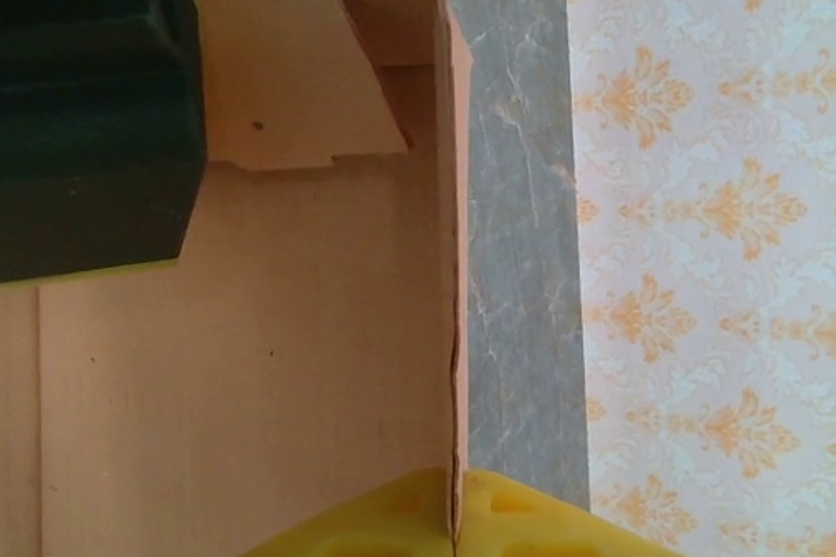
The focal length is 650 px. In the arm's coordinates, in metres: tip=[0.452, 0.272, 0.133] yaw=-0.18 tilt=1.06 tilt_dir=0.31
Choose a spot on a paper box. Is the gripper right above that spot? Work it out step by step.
Paper box: at (129, 428)
Where the gripper would land: (161, 423)
Gap right in the picture: about -0.002 m
Gap up in the picture: about -0.002 m
Picture right, in the arm's axes = (cos(yaw), sin(yaw)) = (cos(-0.18), sin(-0.18)) = (0.984, -0.179)
Picture up, in the arm's axes = (-sin(yaw), cos(yaw)) = (0.179, 0.984)
Move = gap right * picture right + gap up * picture up = -0.002 * (0.984, -0.179) + (-0.002) * (0.179, 0.984) = (-0.002, -0.002) m
New position = tip + move = (0.452, 0.272) + (-0.002, -0.002) = (0.450, 0.270) m
Distance to move = sqrt((-0.002)^2 + (-0.002)^2) = 0.003 m
Lined up (within 0.02 m)? 0.003 < 0.02, so yes
